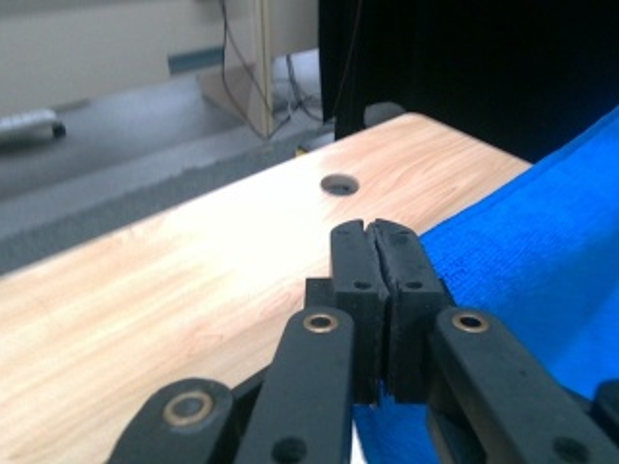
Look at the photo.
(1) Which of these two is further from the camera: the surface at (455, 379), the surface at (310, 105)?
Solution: The surface at (310, 105).
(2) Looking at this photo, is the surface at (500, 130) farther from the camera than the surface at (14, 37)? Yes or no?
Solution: Yes.
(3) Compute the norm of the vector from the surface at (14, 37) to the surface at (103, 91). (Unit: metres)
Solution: Around 0.26 meters.
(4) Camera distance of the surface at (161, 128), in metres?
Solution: Around 1.83 meters.
